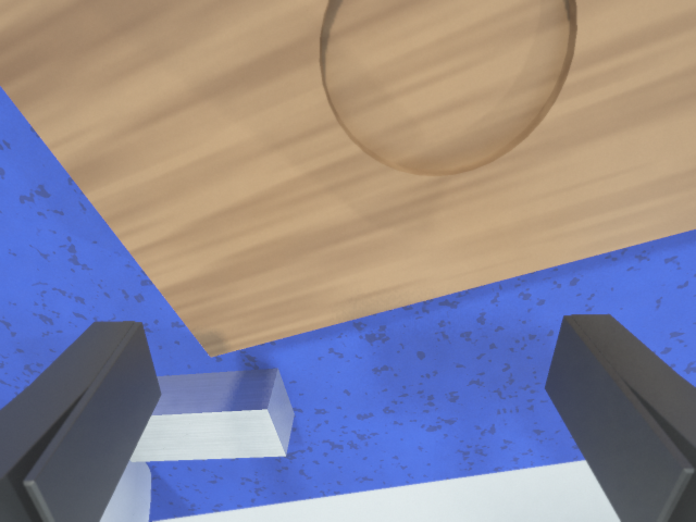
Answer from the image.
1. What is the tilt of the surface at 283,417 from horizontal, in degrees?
90
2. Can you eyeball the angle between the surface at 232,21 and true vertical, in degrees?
90
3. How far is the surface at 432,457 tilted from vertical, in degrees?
90
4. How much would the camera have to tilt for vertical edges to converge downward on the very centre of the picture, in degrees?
34
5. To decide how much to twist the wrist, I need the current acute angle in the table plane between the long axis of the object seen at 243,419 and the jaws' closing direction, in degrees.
9
